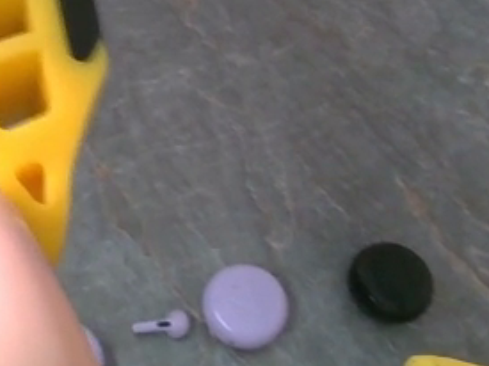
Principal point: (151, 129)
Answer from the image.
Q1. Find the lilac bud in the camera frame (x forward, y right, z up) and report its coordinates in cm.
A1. [39.9, 0.6, -11.2]

